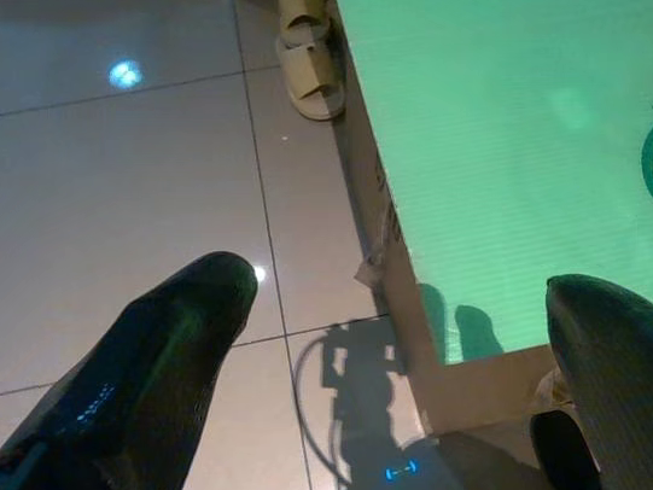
Given pixel (622, 155) and pixel (378, 295), return the one closer to the camera.
Answer:
pixel (622, 155)
Quick one: depth of pixel (549, 292)? Round it.
Answer:
0.10 metres
From this vantage point, how far off is pixel (643, 130)? Round it.
Answer:
0.23 metres
